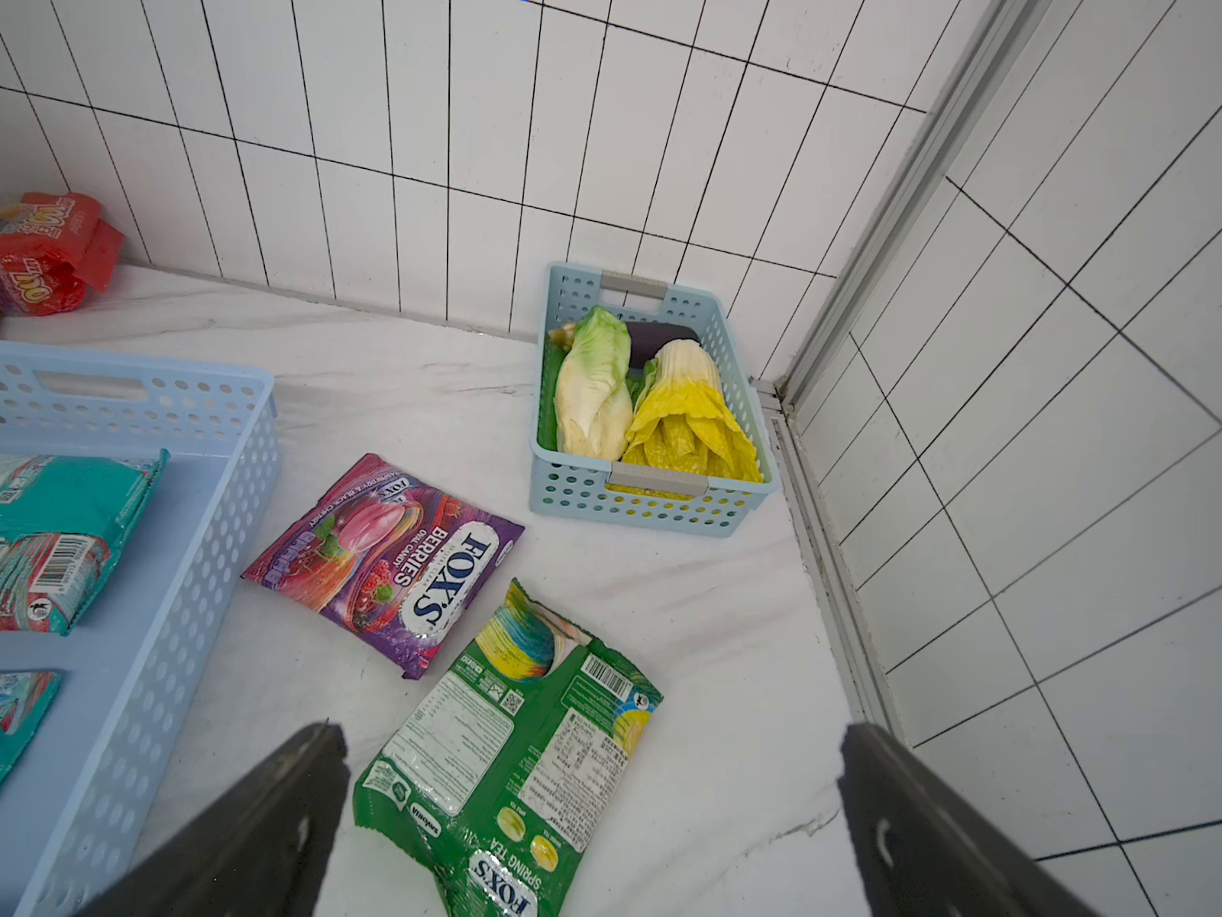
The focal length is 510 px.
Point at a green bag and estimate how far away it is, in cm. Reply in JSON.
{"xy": [515, 762], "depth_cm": 31.7}
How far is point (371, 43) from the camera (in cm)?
46.5
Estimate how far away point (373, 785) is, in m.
0.293
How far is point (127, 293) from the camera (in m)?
0.532
